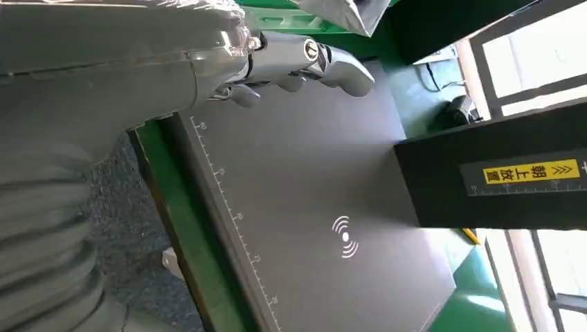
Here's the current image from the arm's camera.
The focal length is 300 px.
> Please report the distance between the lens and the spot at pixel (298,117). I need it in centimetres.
34.6 centimetres
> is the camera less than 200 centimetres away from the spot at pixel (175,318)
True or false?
True
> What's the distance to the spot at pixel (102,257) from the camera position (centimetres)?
78.3 centimetres
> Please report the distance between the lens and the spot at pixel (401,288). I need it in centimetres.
40.0 centimetres
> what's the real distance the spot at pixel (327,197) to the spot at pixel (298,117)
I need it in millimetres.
100 millimetres
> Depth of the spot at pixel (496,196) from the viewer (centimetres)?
35.5 centimetres
